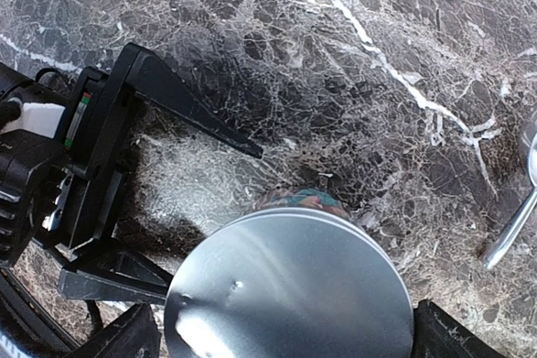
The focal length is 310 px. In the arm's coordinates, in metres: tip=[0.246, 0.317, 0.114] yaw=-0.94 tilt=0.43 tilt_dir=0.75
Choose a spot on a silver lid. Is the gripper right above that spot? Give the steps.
Silver lid: pixel (287, 296)
Where the gripper would land: (283, 322)
Offset right in the image ≈ 0.001 m
Offset up in the image ≈ 0.012 m
Image right, in the arm's axes = (cos(yaw), sin(yaw)) = (cos(-0.94), sin(-0.94)) = (0.590, -0.808)
Image up, in the arm's axes = (-sin(yaw), cos(yaw)) = (0.808, 0.590)
Move = offset right × image right + offset up × image up = 0.001 × (0.590, -0.808) + 0.012 × (0.808, 0.590) = (0.010, 0.006) m
Target = tip + move = (0.246, 0.317) + (0.010, 0.006) = (0.256, 0.323) m
Length of the move = √(0.010² + 0.006²) = 0.012 m
Lined up (within 0.02 m)? 0.012 < 0.02, so yes
